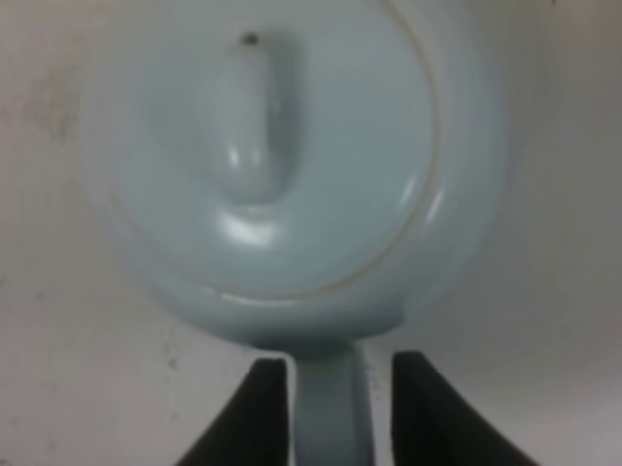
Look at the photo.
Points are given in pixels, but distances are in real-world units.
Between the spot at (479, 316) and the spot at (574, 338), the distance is 0.025 metres.
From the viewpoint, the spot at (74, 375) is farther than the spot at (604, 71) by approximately 0.024 metres.
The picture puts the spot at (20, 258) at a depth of 0.176 metres.
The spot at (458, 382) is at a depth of 0.161 metres.
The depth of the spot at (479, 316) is 0.159 metres.
